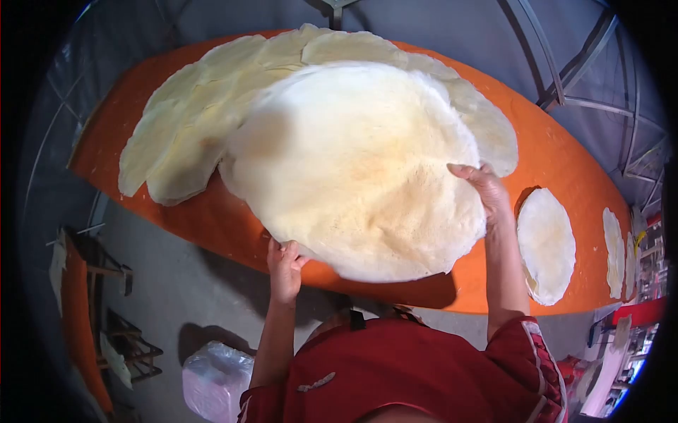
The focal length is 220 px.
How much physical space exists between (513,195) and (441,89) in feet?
1.648

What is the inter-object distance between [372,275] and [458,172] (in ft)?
0.749

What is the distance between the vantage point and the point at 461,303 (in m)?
0.445

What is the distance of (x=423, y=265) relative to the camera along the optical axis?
0.322 metres

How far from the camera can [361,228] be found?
317 mm

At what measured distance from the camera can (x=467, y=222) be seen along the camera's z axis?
0.254 m

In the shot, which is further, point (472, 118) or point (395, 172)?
point (472, 118)

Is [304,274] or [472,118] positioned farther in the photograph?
[472,118]

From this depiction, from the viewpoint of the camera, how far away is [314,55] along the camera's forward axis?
61.8 centimetres

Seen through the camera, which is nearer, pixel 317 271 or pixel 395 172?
pixel 395 172

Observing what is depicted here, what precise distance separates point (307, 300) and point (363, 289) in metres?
0.775

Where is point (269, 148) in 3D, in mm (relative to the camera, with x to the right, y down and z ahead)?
(-86, -71, 224)

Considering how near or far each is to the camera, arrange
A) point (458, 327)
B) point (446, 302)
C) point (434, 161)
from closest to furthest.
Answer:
point (434, 161) < point (446, 302) < point (458, 327)

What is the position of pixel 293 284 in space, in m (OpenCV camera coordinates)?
(-0.094, 0.127, 0.355)

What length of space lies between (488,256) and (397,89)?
278 mm

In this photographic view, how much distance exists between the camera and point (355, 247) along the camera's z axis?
1.087 ft

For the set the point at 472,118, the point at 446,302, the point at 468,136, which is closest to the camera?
the point at 468,136

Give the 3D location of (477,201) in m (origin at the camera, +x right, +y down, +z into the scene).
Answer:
(0.177, -0.014, 0.259)

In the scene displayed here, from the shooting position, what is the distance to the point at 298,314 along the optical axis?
1.145 meters

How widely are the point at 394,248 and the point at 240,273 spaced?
973 millimetres

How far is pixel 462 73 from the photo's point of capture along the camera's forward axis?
652mm

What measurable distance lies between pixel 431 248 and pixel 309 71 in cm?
27.2

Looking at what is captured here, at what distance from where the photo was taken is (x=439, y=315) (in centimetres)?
103.3
